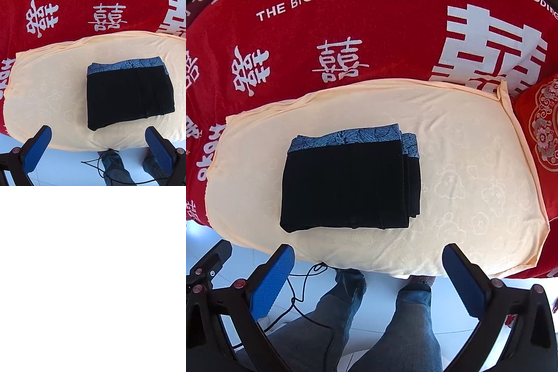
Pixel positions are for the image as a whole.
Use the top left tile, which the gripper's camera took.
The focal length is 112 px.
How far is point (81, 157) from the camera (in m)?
0.799
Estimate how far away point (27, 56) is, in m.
0.529
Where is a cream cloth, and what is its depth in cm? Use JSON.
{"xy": [45, 89], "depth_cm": 44.5}
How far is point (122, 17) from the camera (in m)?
0.412
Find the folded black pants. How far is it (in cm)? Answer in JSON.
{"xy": [129, 97], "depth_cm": 33.9}
